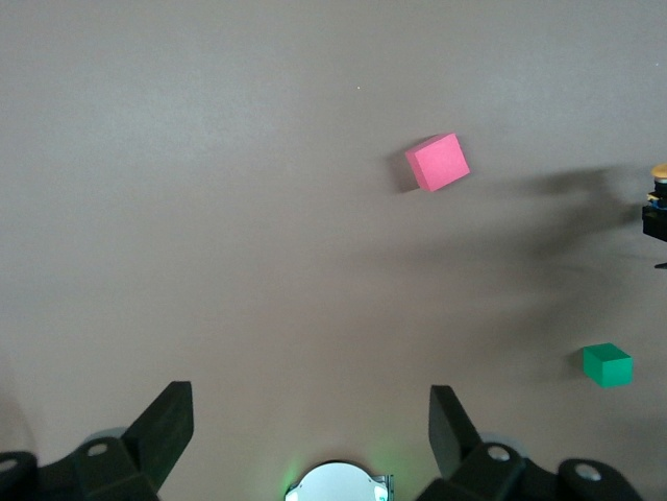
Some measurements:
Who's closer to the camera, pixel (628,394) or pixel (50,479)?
pixel (50,479)
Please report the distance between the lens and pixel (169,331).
661 millimetres
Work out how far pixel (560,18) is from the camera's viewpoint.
558 millimetres
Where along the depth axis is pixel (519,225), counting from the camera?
636 millimetres
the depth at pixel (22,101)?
560 millimetres
